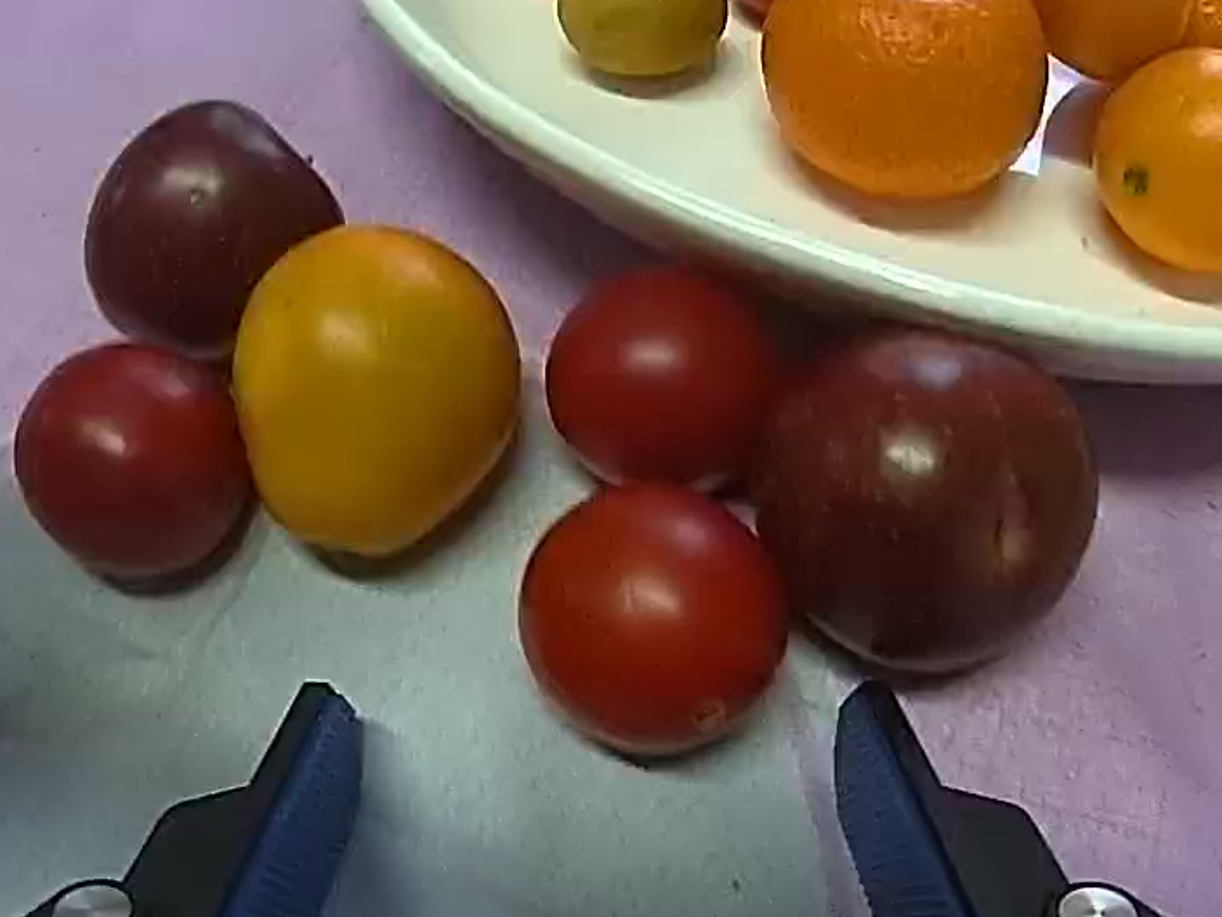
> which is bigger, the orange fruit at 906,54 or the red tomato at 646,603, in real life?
The orange fruit
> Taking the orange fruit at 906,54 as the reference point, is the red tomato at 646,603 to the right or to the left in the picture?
Left
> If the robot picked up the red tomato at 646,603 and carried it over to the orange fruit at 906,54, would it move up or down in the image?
Up
